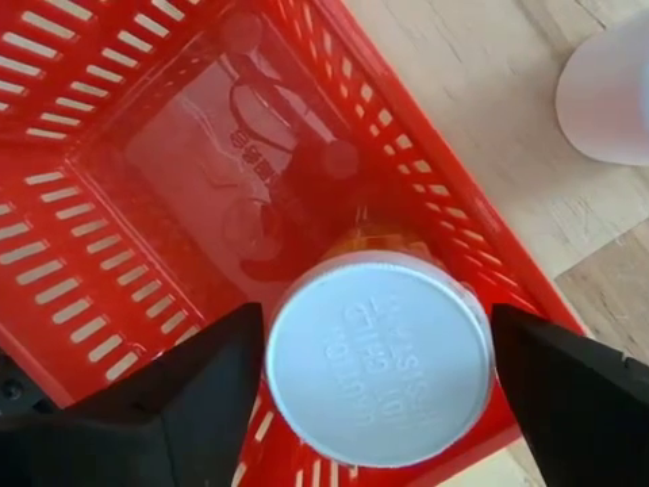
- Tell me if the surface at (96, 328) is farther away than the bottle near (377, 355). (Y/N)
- Y.
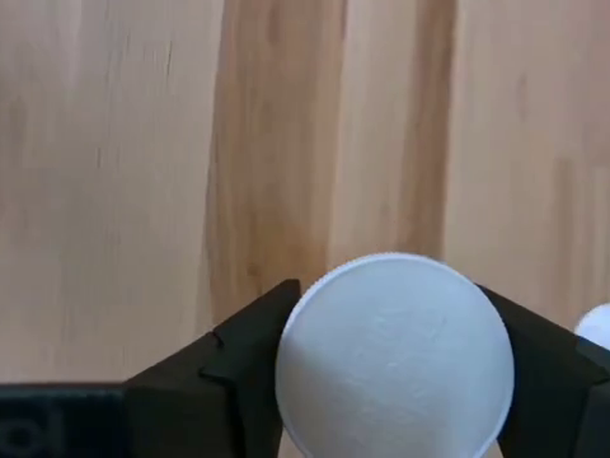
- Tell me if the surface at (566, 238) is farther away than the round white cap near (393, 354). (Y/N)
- Y.
